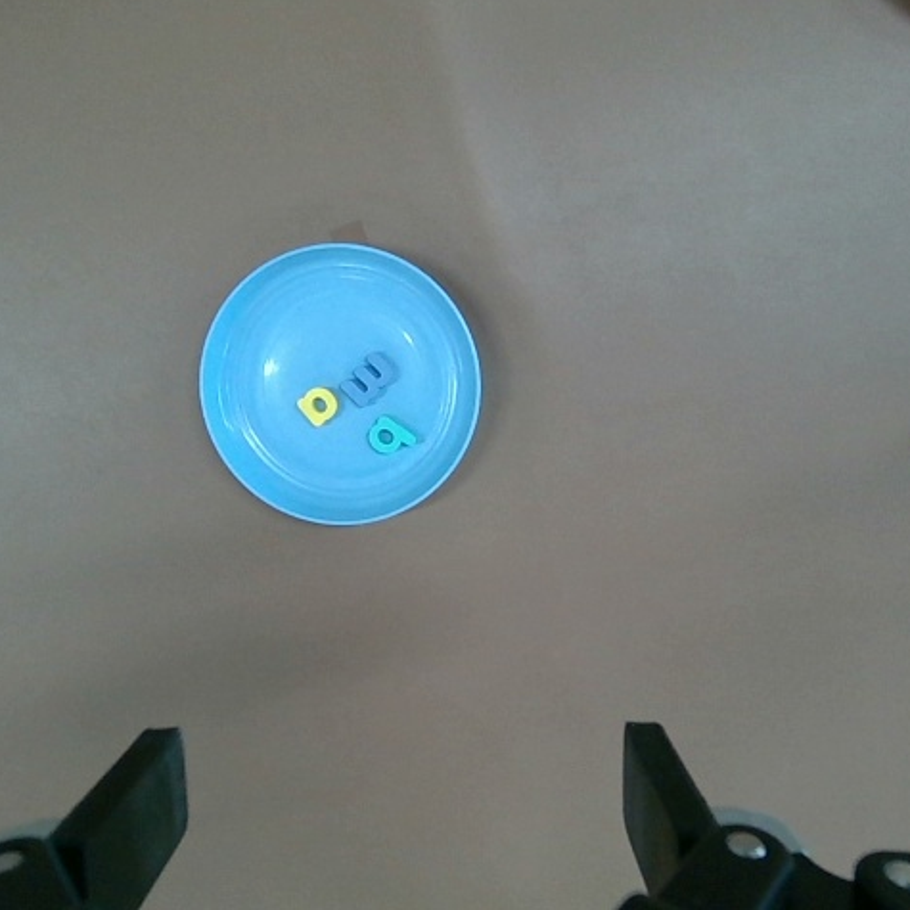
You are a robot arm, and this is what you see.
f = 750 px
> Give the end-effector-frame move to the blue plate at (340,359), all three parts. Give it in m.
left: 0.073, then up: 0.101, then forward: 0.384
